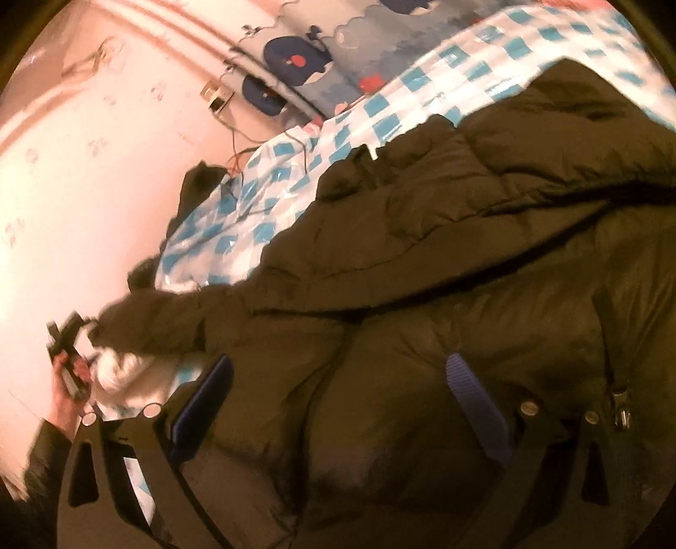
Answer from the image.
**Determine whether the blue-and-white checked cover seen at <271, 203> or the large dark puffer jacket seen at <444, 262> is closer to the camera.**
the large dark puffer jacket

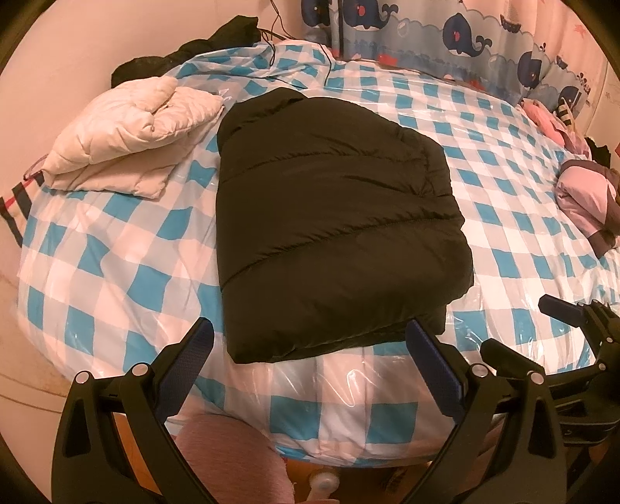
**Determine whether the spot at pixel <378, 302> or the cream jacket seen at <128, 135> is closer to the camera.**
the spot at pixel <378, 302>

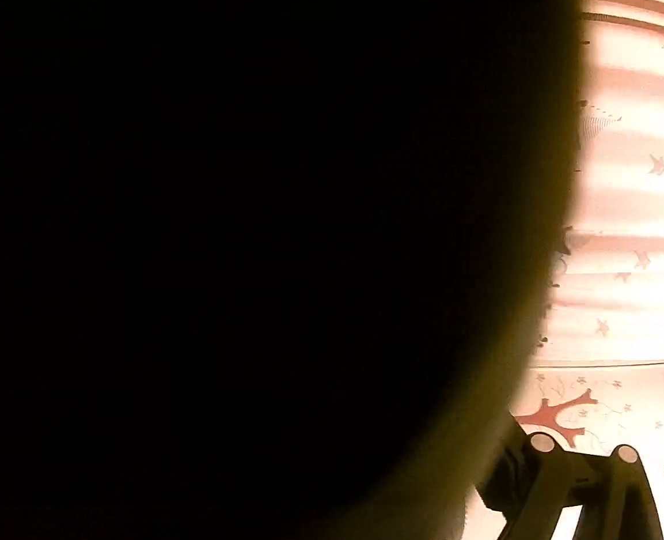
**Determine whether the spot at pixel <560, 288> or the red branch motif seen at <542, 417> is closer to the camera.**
the spot at pixel <560, 288>

